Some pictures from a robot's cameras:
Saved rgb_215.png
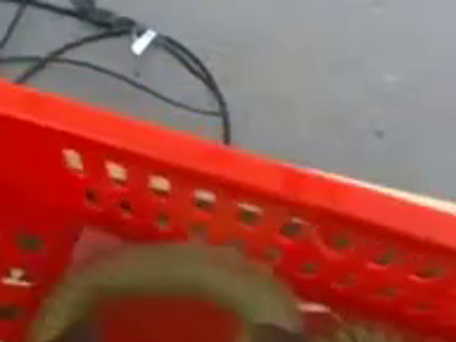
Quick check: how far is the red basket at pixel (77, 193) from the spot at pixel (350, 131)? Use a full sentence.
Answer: Measured in 3D, the distance from the red basket at pixel (77, 193) to the spot at pixel (350, 131) is 1052 mm.
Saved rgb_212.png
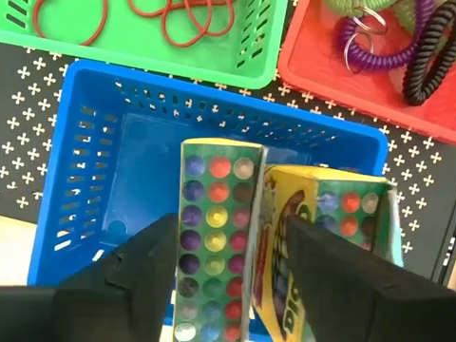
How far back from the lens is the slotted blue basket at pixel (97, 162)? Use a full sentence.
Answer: From the lens, the slotted blue basket at pixel (97, 162) is about 169 mm away.
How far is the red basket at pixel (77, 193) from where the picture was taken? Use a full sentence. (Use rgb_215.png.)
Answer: The camera depth at the red basket at pixel (77, 193) is 131 mm.
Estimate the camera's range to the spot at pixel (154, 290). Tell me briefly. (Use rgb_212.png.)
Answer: The spot at pixel (154, 290) sits 75 mm from the camera.
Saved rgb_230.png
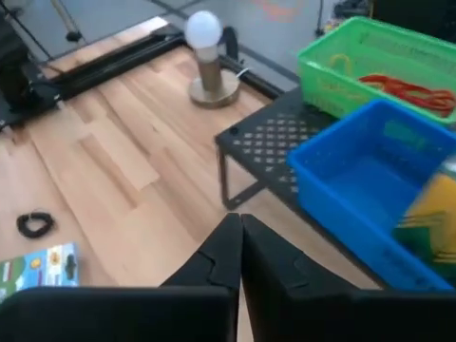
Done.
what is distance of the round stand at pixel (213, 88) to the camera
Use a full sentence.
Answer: Relative to the camera, the round stand at pixel (213, 88) sits at a depth of 571 mm.
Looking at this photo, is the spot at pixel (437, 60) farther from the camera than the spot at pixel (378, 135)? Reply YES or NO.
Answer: YES
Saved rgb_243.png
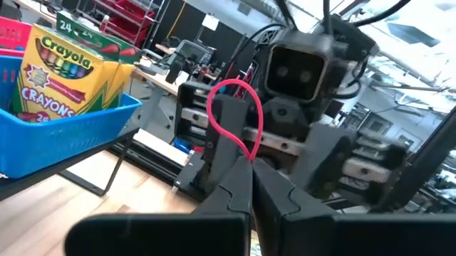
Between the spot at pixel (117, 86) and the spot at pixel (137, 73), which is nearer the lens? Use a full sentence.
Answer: Measured from the camera, the closer of the spot at pixel (137, 73) and the spot at pixel (117, 86) is the spot at pixel (117, 86).
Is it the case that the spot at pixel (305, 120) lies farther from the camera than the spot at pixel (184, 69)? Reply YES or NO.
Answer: NO
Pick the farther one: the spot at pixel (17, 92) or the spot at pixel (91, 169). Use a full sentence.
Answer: Of the spot at pixel (17, 92) and the spot at pixel (91, 169), the one with the larger depth is the spot at pixel (91, 169).
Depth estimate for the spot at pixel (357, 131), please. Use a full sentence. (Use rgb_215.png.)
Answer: Relative to the camera, the spot at pixel (357, 131) sits at a depth of 1164 mm.
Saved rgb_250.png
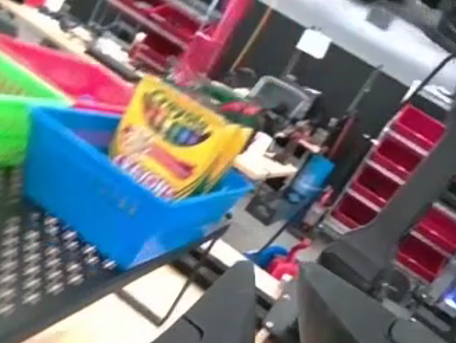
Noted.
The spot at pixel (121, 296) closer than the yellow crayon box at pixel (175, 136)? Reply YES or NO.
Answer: NO
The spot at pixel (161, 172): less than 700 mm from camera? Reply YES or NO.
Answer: YES
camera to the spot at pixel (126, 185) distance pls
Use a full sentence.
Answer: The distance between the lens and the spot at pixel (126, 185) is 247 mm.
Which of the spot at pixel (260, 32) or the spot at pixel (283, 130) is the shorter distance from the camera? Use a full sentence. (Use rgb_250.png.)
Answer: Comparing the spot at pixel (260, 32) with the spot at pixel (283, 130), the nearer to the camera is the spot at pixel (283, 130).
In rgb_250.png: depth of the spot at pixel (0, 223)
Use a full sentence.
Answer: The image puts the spot at pixel (0, 223) at a depth of 248 mm.
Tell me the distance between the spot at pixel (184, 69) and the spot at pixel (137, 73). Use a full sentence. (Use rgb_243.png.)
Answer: The estimated distance from the spot at pixel (137, 73) to the spot at pixel (184, 69) is 520 mm.
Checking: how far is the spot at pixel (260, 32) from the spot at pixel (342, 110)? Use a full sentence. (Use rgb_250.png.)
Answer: A straight line from the spot at pixel (260, 32) to the spot at pixel (342, 110) would be 1274 mm long.
